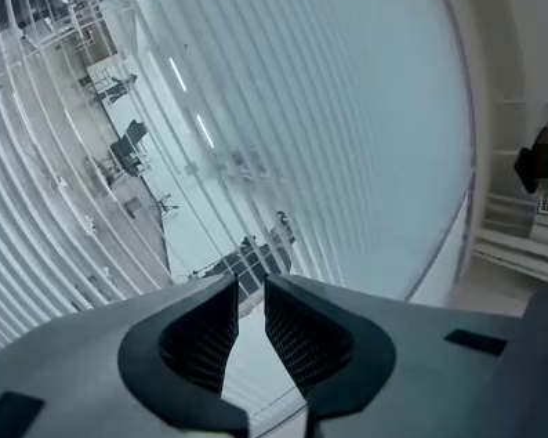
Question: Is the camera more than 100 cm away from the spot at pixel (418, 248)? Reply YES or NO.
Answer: NO

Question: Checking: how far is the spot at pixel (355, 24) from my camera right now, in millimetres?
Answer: 267 mm

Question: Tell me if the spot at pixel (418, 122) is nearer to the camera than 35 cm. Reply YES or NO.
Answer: NO

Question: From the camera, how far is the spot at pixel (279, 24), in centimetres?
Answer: 20 cm

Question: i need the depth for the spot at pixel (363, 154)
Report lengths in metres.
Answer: 0.36 m

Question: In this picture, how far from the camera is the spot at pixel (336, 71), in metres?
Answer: 0.27 m

